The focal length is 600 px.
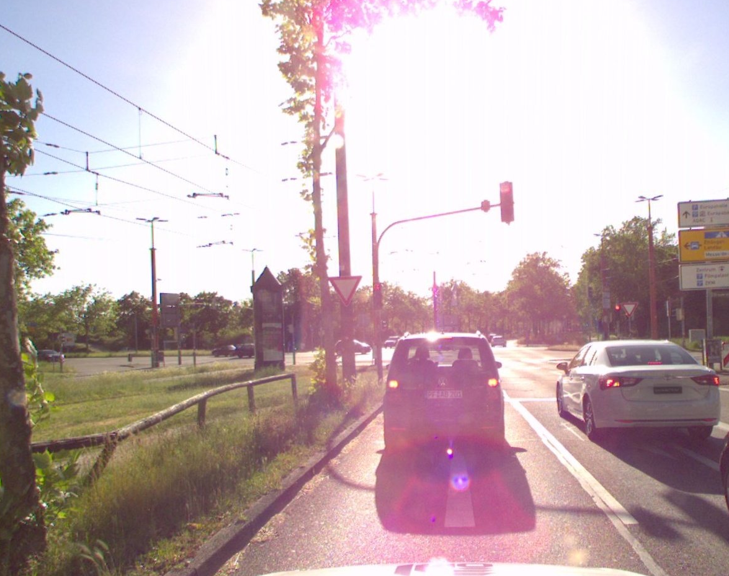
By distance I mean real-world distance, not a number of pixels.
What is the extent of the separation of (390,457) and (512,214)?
34.6ft

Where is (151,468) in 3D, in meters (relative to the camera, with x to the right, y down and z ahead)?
(-1.81, 1.55, 5.35)

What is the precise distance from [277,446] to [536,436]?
362cm

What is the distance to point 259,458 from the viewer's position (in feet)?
23.0

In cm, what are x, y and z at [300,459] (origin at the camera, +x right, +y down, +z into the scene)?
(-71, 198, 699)

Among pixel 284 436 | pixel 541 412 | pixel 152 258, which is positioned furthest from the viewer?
pixel 152 258

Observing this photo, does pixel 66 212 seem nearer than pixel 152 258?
Yes

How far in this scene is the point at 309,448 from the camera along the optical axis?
7.74 meters

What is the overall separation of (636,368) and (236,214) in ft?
58.2

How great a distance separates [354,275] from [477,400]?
7408 mm

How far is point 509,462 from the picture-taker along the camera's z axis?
725cm

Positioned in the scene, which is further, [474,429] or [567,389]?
[567,389]

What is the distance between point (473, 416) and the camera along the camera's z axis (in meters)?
7.80

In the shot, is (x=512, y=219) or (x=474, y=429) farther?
(x=512, y=219)

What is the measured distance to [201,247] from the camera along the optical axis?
2376cm

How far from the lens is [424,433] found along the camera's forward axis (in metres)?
8.11

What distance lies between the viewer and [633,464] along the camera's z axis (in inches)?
277

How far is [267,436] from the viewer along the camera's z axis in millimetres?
7622

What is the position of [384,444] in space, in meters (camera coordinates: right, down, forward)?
(0.33, 2.28, 8.69)

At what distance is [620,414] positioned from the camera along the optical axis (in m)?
7.74

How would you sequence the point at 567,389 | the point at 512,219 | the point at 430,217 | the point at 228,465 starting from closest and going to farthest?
the point at 228,465 < the point at 567,389 < the point at 512,219 < the point at 430,217

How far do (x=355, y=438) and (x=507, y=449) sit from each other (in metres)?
2.47

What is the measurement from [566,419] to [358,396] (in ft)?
15.1
